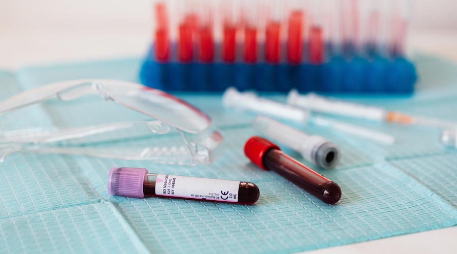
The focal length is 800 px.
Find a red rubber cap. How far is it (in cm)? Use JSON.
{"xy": [258, 149], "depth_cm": 46.1}
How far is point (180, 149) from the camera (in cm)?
48.4
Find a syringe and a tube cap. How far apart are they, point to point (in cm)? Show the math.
Syringe: at (295, 115), depth ~ 53.8 cm
Tube cap: at (126, 182), depth ~ 42.6 cm
Offset in the image plane ~ 10.6 cm
Depth offset = 53.8 - 42.6 = 11.2 cm
Straight-line distance = sqrt(offset in the image plane**2 + depth offset**2) = sqrt(10.6**2 + 11.2**2) = 15.4 cm
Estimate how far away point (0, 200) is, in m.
0.424
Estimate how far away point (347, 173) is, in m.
0.460
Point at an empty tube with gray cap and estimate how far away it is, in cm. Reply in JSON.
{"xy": [300, 142], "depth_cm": 47.9}
